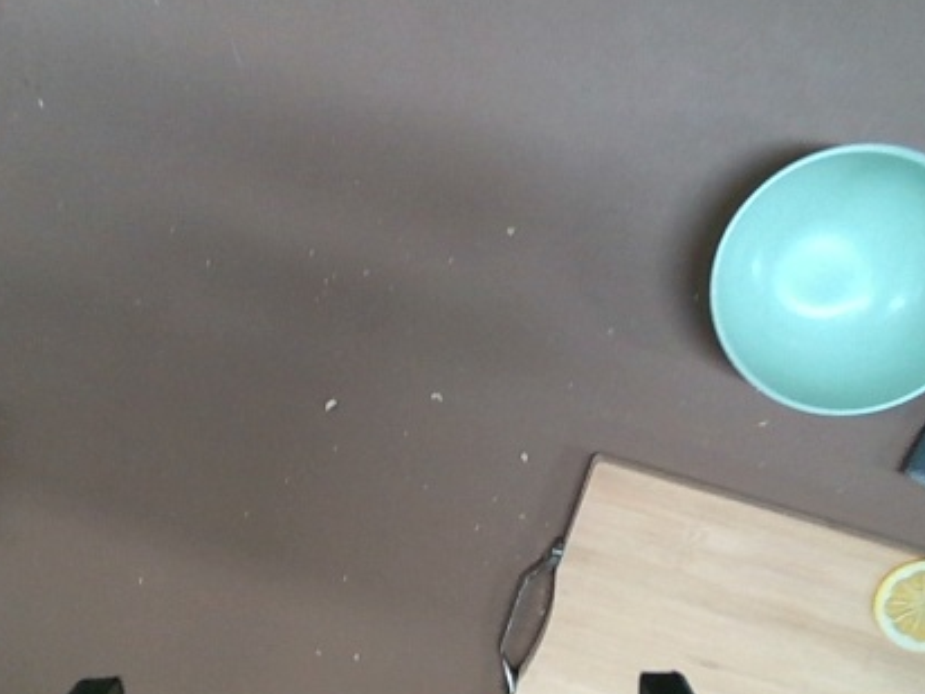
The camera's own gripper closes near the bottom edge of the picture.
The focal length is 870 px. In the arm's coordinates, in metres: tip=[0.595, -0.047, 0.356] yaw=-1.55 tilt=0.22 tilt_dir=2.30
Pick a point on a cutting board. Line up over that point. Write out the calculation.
Cutting board: at (690, 580)
Where the gripper would land: (520, 318)
Gap right in the image ≈ 0.103 m
Gap up in the image ≈ -0.155 m
Image right, in the arm's axes = (cos(yaw), sin(yaw)) = (cos(-1.55), sin(-1.55)) = (0.021, -1.000)
Image up, in the arm's axes = (-sin(yaw), cos(yaw)) = (1.000, 0.021)
Move = gap right · image right + gap up · image up = 0.103 · (0.021, -1.000) + (-0.155) · (1.000, 0.021) = (-0.153, -0.106) m
New position = tip + move = (0.595, -0.047) + (-0.153, -0.106) = (0.442, -0.153) m
Distance to move = √((-0.153)² + (-0.106)²) = 0.186 m
Lined up before the move (within 0.02 m)? 0.186 ≥ 0.02, so no
